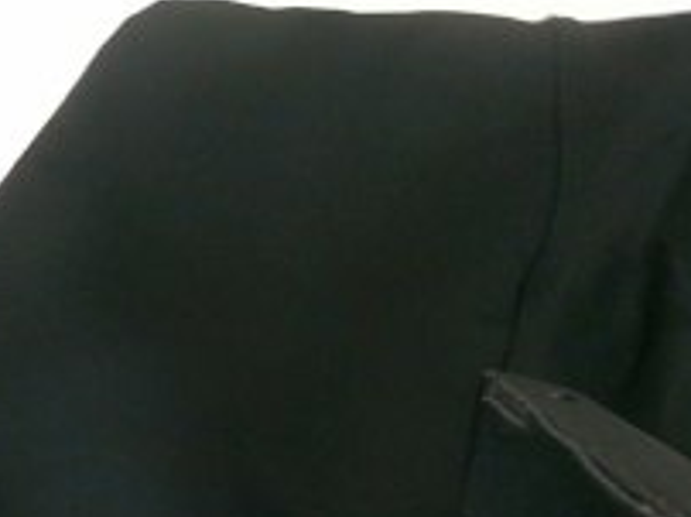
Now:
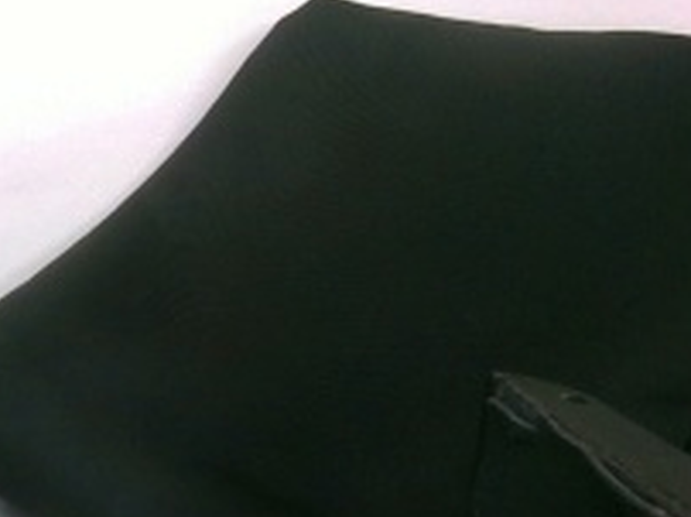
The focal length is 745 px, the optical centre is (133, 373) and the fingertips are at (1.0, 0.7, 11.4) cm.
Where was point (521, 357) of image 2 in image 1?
[370, 300]
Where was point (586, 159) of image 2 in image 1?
[403, 131]
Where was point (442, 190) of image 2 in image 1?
[283, 167]
